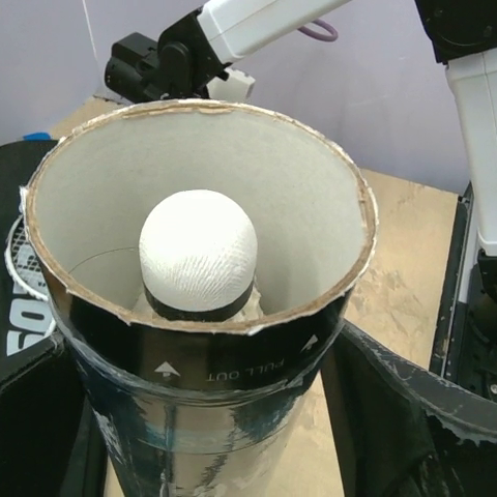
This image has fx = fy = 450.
<question>Would you mind estimating how wide the white shuttlecock at pixel (199, 243) is? Use a full sentence.</question>
<answer>The white shuttlecock at pixel (199, 243) measures 27 millimetres across.</answer>
<question>how far away is the white shuttlecock at pixel (199, 243) from the camera in this shot
Use a full sentence.</question>
<answer>The white shuttlecock at pixel (199, 243) is at a depth of 98 millimetres.</answer>
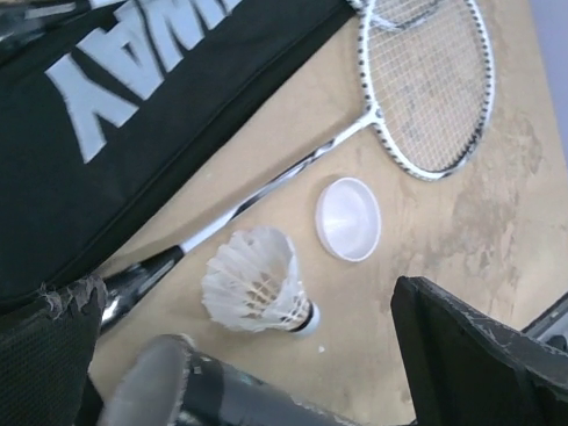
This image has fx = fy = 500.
<question>how far away is the white shuttlecock at pixel (239, 290) from the camera in this shot
Use a full sentence.</question>
<answer>The white shuttlecock at pixel (239, 290) is at a depth of 322 millimetres.</answer>
